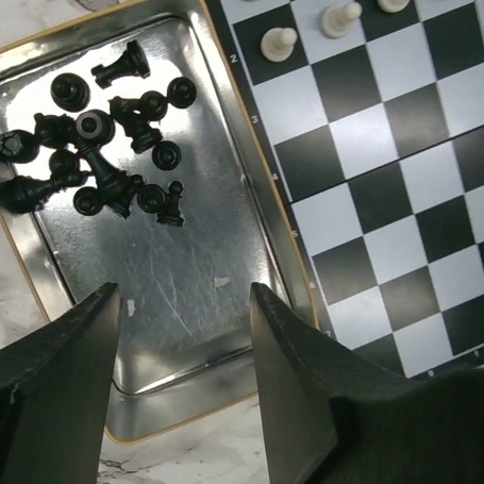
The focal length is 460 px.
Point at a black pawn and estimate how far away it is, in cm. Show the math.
Pixel: (68, 85)
Opposite edges: (51, 88), (88, 95)
Size in the image = sqrt((88 - 51)^2 + (95 - 88)^2) = 38 px
True size ≈ 1.8 cm
Distance = focal length * true size / size in the image = 460 * 1.8 / 38 = 21.8 cm
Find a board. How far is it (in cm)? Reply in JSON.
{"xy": [454, 122], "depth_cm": 25.0}
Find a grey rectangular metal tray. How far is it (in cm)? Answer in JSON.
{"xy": [184, 270], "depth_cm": 26.2}
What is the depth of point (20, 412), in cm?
6.6
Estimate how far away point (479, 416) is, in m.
0.033
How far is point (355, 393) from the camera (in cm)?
6.4
